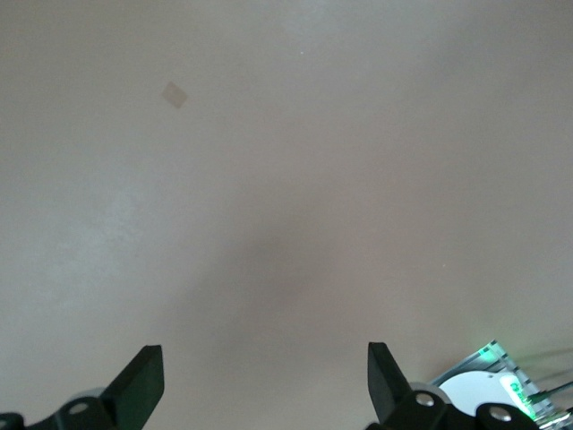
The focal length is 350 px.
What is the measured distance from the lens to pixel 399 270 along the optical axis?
0.548m

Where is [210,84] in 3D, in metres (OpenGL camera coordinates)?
(-0.104, 0.178, -0.458)

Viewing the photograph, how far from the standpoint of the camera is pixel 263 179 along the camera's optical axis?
501mm

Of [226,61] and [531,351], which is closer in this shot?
[226,61]

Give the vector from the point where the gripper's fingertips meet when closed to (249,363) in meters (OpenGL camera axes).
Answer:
(-0.060, -0.192, -0.445)

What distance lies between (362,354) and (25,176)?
59.9 centimetres

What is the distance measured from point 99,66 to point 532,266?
69.6 centimetres

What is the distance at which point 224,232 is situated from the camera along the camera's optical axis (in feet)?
1.733

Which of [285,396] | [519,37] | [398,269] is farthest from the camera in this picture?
[285,396]

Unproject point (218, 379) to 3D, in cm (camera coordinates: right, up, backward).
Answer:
(-12.7, -28.8, -62.1)

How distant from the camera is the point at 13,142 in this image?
485mm

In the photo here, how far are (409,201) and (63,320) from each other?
598 millimetres

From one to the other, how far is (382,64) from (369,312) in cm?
37.7

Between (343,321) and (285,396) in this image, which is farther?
(285,396)

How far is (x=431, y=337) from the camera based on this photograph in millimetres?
589

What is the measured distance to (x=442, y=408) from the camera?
0.100 m

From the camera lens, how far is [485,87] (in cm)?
45.7

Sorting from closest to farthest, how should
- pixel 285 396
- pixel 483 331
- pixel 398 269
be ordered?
pixel 398 269, pixel 483 331, pixel 285 396

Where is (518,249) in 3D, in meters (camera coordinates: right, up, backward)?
(0.356, -0.047, -0.534)

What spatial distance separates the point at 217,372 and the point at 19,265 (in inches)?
14.47

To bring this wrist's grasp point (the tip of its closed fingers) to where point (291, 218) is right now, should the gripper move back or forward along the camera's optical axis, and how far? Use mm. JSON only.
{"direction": "forward", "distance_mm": 356}

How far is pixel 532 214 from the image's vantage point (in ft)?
1.689

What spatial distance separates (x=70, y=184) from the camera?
0.505 meters

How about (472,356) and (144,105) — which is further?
(472,356)

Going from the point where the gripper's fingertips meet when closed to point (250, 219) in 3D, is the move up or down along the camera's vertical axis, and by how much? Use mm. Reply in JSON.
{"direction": "up", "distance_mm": 62}

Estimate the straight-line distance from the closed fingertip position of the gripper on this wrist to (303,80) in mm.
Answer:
382

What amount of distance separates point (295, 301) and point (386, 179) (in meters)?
0.241
